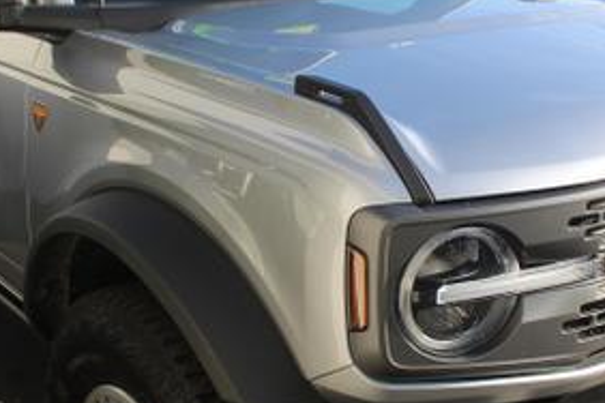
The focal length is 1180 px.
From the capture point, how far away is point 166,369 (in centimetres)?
240

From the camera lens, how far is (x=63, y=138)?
2.94 m

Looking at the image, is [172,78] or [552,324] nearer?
[552,324]

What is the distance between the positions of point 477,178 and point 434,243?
5.6 inches

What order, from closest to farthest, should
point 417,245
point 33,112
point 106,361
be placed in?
point 417,245 < point 106,361 < point 33,112

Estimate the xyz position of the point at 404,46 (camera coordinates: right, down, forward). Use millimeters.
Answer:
(233, -355, 2689)

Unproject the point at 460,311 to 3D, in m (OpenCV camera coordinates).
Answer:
(0.29, 0.21, 2.19)

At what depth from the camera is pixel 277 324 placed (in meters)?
2.23

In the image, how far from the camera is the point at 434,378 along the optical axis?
85.0 inches

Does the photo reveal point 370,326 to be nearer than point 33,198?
Yes

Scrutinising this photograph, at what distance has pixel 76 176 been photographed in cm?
285

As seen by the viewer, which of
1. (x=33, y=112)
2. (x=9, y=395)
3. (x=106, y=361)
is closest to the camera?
(x=106, y=361)

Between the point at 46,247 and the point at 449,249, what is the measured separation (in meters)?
1.17

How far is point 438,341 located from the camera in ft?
7.11

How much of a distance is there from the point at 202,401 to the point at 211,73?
2.30ft

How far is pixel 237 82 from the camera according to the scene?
2.47 meters

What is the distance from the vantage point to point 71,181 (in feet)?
9.43

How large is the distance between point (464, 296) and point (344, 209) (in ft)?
0.88

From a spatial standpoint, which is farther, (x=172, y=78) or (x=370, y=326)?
(x=172, y=78)

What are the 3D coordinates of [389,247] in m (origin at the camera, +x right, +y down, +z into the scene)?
(0.15, 0.08, 2.04)

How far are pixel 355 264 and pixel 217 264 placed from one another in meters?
0.37

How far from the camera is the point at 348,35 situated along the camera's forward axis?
2790 millimetres

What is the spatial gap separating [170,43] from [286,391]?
97 cm
